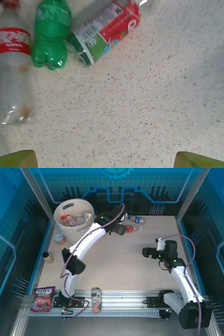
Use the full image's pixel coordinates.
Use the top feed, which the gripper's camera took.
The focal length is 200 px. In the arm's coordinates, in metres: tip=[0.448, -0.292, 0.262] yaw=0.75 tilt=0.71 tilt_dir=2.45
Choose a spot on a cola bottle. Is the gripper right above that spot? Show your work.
Cola bottle: pixel (12, 77)
Spot straight below the gripper: (121, 142)
Error right in the picture ~ -0.181 m
Error up in the picture ~ 0.106 m
Picture right, in the arm's axes = (cos(yaw), sin(yaw)) = (cos(0.75), sin(0.75)) = (0.732, 0.682)
Picture up, in the arm's axes = (-sin(yaw), cos(yaw)) = (-0.682, 0.732)
Move = error right * picture right + error up * picture up = -0.181 * (0.732, 0.682) + 0.106 * (-0.682, 0.732) = (-0.205, -0.046) m
New position = tip + move = (0.448, -0.292) + (-0.205, -0.046) = (0.243, -0.338) m
Distance to move = sqrt((-0.205)**2 + (-0.046)**2) = 0.210 m
Lined up (within 0.02 m)? 0.210 >= 0.02, so no
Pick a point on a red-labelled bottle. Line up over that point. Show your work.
Red-labelled bottle: pixel (107, 25)
Spot straight below the gripper: (121, 142)
Error right in the picture ~ -0.016 m
Error up in the picture ~ 0.173 m
Picture right, in the arm's axes = (cos(yaw), sin(yaw)) = (cos(0.75), sin(0.75)) = (0.732, 0.682)
Picture up, in the arm's axes = (-sin(yaw), cos(yaw)) = (-0.682, 0.732)
Move = error right * picture right + error up * picture up = -0.016 * (0.732, 0.682) + 0.173 * (-0.682, 0.732) = (-0.130, 0.116) m
New position = tip + move = (0.448, -0.292) + (-0.130, 0.116) = (0.318, -0.176) m
Distance to move = sqrt((-0.130)**2 + 0.116**2) = 0.174 m
Already lined up (within 0.02 m)? 0.174 >= 0.02, so no
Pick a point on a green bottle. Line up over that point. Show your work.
Green bottle: pixel (50, 33)
Spot straight below the gripper: (121, 142)
Error right in the picture ~ -0.111 m
Error up in the picture ~ 0.172 m
Picture right, in the arm's axes = (cos(yaw), sin(yaw)) = (cos(0.75), sin(0.75)) = (0.732, 0.682)
Picture up, in the arm's axes = (-sin(yaw), cos(yaw)) = (-0.682, 0.732)
Move = error right * picture right + error up * picture up = -0.111 * (0.732, 0.682) + 0.172 * (-0.682, 0.732) = (-0.199, 0.050) m
New position = tip + move = (0.448, -0.292) + (-0.199, 0.050) = (0.249, -0.242) m
Distance to move = sqrt((-0.199)**2 + 0.050**2) = 0.205 m
Already lined up (within 0.02 m)? 0.205 >= 0.02, so no
